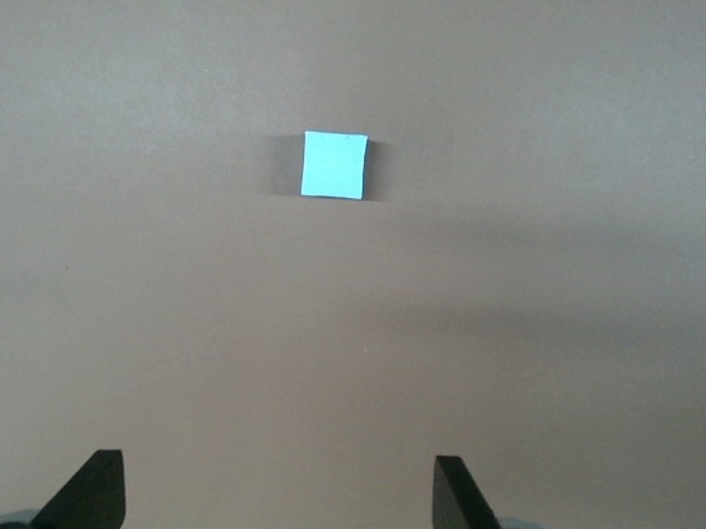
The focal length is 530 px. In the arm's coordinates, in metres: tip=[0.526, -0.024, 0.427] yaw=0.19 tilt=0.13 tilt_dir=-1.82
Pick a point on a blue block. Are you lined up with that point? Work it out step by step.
Blue block: at (333, 168)
Where the gripper would land: (323, 265)
Gap right in the image: about 0.013 m
Gap up in the image: about 0.102 m
Image right, in the arm's axes = (cos(yaw), sin(yaw)) = (cos(0.19), sin(0.19)) = (0.982, 0.189)
Image up, in the arm's axes = (-sin(yaw), cos(yaw)) = (-0.189, 0.982)
Move = gap right * image right + gap up * image up = 0.013 * (0.982, 0.189) + 0.102 * (-0.189, 0.982) = (-0.007, 0.103) m
Goal = tip + move = (0.526, -0.024) + (-0.007, 0.103) = (0.519, 0.079) m
Distance to move = sqrt((-0.007)^2 + 0.103^2) = 0.103 m
Lined up (within 0.02 m)? 0.103 >= 0.02, so no
